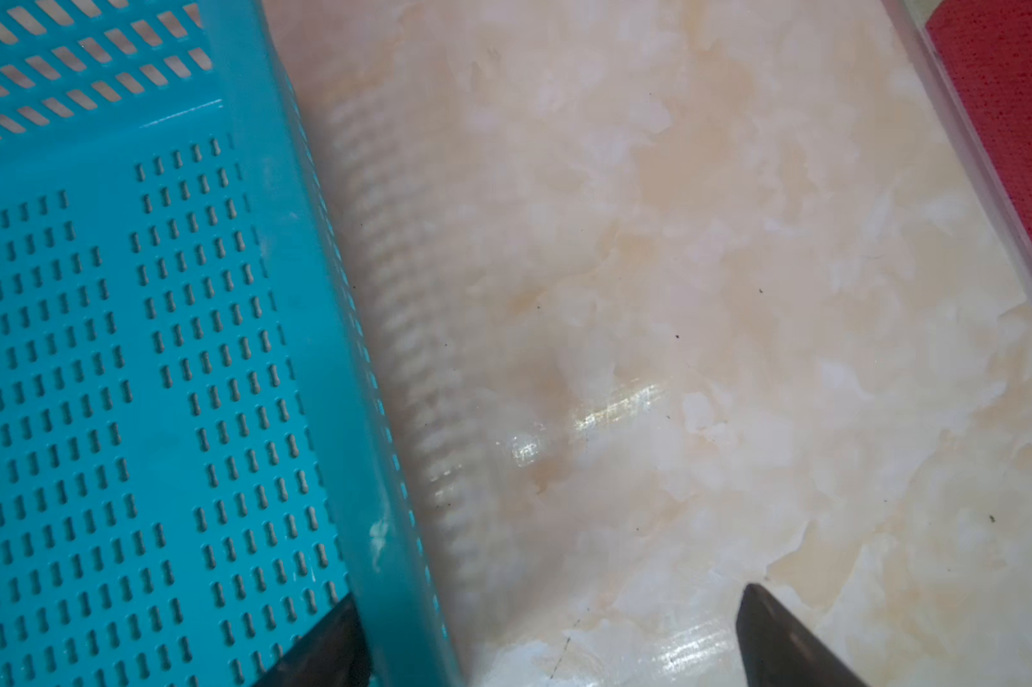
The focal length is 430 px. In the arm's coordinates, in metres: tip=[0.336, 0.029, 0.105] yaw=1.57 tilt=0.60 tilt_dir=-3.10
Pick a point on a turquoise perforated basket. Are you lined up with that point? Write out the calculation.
Turquoise perforated basket: pixel (166, 464)
Going straight down, the gripper lands at: (555, 520)
Offset right in the picture ~ -0.161 m
Offset up in the picture ~ 0.023 m
Picture right, in the arm's axes = (cos(yaw), sin(yaw)) = (cos(1.57), sin(1.57)) = (0.001, 1.000)
Picture up, in the arm's axes = (-sin(yaw), cos(yaw)) = (-1.000, 0.001)
Move = offset right * picture right + offset up * picture up = -0.161 * (0.001, 1.000) + 0.023 * (-1.000, 0.001) = (-0.023, -0.161) m
Goal = tip + move = (0.336, 0.029) + (-0.023, -0.161) = (0.313, -0.132) m
Length of the move = sqrt((-0.023)**2 + (-0.161)**2) = 0.163 m
Lined up (within 0.02 m)? 0.163 >= 0.02, so no
